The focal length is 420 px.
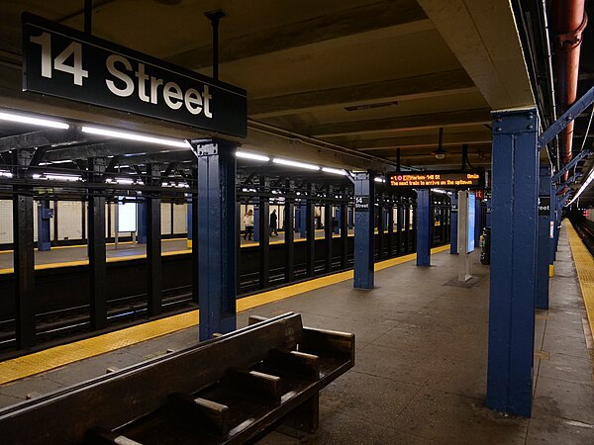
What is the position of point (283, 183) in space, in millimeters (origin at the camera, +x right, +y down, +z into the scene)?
(-447, -1309, 14016)

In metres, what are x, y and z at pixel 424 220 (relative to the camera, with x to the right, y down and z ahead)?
(3.78, -0.07, 12.43)

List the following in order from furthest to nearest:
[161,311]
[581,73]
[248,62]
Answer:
[161,311] → [581,73] → [248,62]

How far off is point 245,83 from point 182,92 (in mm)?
1872

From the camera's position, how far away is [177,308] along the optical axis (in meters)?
9.39

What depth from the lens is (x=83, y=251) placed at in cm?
1327

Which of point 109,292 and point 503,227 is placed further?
point 109,292

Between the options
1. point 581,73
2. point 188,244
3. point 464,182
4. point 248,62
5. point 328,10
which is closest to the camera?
point 328,10

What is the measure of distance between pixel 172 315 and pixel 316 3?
5128 mm

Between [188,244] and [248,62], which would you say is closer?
[248,62]

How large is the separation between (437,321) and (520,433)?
3139 mm

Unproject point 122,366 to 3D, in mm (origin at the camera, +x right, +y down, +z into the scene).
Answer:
(-1813, 1494, 4344)

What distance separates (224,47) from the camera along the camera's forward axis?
317cm

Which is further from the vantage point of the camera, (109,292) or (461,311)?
(109,292)

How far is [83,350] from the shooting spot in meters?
4.77

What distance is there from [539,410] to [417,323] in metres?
2.62

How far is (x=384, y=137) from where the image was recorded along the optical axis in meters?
7.03

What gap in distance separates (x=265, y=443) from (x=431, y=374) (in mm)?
2005

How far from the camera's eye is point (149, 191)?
698 centimetres

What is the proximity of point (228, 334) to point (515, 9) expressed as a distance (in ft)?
8.64

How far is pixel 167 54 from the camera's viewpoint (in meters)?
3.42

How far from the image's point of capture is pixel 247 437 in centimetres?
221

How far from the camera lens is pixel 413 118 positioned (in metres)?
5.52
